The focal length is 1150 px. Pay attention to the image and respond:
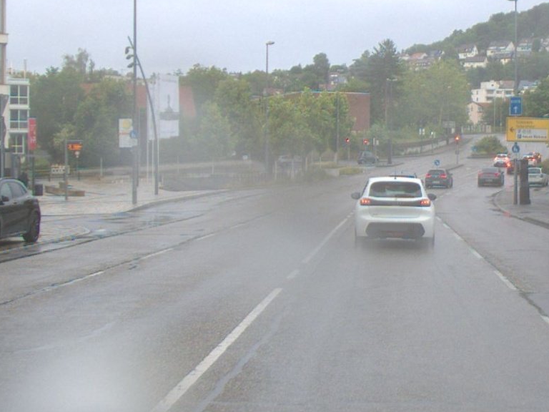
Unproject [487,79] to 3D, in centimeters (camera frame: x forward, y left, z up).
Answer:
(5814, -1085, 614)

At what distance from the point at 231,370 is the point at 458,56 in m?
50.6

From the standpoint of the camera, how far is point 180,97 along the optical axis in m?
80.1

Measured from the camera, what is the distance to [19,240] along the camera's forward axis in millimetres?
28453

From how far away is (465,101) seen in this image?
58.4 metres

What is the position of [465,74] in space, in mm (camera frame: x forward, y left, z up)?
(58373, -9782, 6396)

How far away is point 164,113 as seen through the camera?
262ft

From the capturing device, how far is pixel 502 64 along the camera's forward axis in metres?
58.0

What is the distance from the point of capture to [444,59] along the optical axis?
5853cm

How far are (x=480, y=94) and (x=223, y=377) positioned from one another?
51.1m

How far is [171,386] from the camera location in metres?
8.49

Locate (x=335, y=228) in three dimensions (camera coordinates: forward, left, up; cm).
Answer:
(3051, -161, -57)

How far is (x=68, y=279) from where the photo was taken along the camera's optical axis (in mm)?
18030

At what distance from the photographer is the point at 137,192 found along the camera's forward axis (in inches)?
2129
